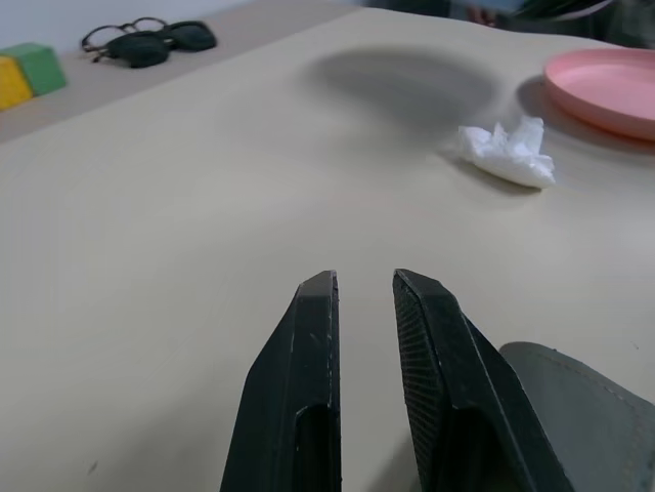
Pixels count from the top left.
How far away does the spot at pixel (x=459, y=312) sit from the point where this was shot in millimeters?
73mm.

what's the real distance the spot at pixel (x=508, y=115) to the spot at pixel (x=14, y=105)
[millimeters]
484mm.

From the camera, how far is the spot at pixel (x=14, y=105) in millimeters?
409mm.

